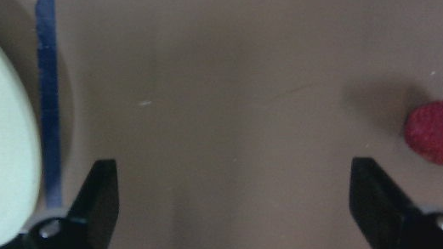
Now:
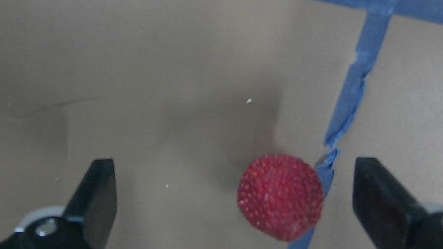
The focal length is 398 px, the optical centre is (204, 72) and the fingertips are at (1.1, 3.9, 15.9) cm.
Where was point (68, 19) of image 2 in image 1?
[301, 29]
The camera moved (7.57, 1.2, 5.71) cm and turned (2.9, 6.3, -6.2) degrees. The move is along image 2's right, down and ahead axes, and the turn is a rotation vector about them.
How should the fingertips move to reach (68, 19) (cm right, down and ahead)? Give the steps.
Match in image 1: (301, 29)
Lens distortion: small
Corrected for the turn = (301, 29) rotated by (-2.9, -6.3, 6.2) degrees = (258, 58)
Shift in x = 258 - 68 = 190 px
Pixels from centre = 258 - 204 = 54 px
Depth = (focal length × move right - pixels from centre × move ahead) / shift = (398 × 7.57 - 54 × 5.71) / 190 = (3012.86 - 308.34) / 190 = 2704.52 / 190 = 14.2 cm
Right of the camera = (x - centre x) × depth / focal length = (68 - 204) × 14.2 / 398 = -4.9 cm
Down from the camera = (y - centre y) × depth / focal length = (19 - 72) × 14.2 / 398 = -1.9 cm
Offset = (right, down, depth) - fingertips = (-4.9, -1.9, 14.2) - (1.1, 3.9, 15.9) = (-6.0, -5.8, -1.7) cm
Between the fingers? no
